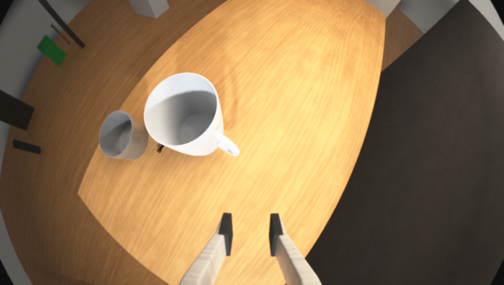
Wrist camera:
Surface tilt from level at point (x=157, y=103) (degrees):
90
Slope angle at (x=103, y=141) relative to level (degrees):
89
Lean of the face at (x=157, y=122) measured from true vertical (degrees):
1
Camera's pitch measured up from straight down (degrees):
12
